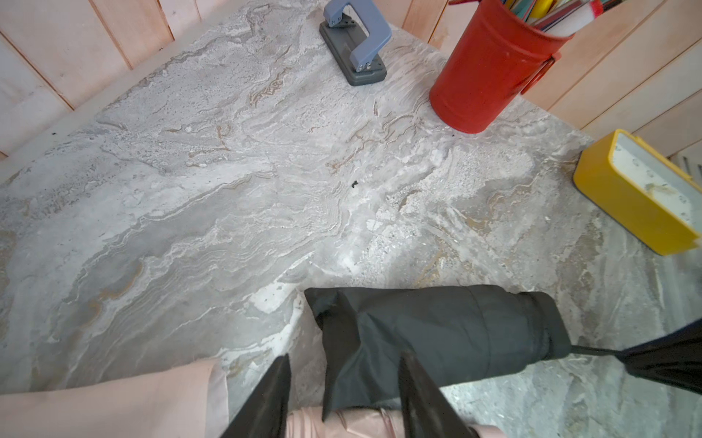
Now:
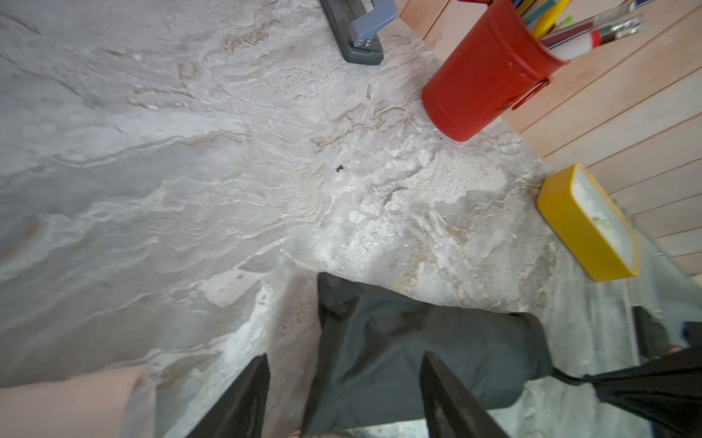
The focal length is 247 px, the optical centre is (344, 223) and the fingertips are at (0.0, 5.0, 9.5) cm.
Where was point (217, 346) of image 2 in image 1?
[267, 344]
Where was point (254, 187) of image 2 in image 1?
[283, 213]
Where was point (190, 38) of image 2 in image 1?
[223, 103]
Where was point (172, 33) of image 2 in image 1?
[210, 103]
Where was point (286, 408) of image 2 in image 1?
[321, 392]
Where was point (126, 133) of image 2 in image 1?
[187, 189]
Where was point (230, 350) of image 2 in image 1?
[277, 347]
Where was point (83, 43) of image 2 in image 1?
[153, 129]
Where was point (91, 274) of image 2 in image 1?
[176, 296]
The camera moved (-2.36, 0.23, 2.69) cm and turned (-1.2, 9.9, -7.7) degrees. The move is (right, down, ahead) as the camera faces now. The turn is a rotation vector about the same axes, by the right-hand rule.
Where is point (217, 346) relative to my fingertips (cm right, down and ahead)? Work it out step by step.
Match in image 1: (267, 344)
Lens distortion: small, but non-square pixels can throw off triangulation
Depth ≈ 14.4 cm
Right of the camera ≈ -7.4 cm
Down from the camera ≈ 6.7 cm
Offset = (right, down, depth) - fingertips = (-7.4, 6.7, 14.4) - (0.0, 5.0, 9.5) = (-7.4, 1.7, 4.9) cm
Between the fingers? no
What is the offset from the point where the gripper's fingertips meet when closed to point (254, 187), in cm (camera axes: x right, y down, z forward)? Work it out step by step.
Match in image 1: (283, 213)
Lens distortion: small
Without the rotation = (283, 213) rotated by (1.2, -9.9, 7.7) degrees = (238, 195)
Disparity in x = 238 - 254 = -16 px
Pixels from centre = 238 - 344 = -106 px
Depth = (focal length · move right - pixels from centre · move ahead) / disparity = (247 · (-2.36) - (-106) · 2.69) / (-16) = (-582.92 - (-285.14)) / (-16) = -297.78 / (-16) = 18.6 cm
Right of the camera = (x - centre x) · depth / focal length = (254 - 344) · 18.6 / 247 = -6.8 cm
Down from the camera = (y - centre y) · depth / focal length = (187 - 223) · 18.6 / 247 = -2.7 cm
Offset = (right, down, depth) - fingertips = (-6.8, -2.7, 18.6) - (0.0, 5.0, 9.5) = (-6.8, -7.7, 9.1) cm
Between the fingers? no
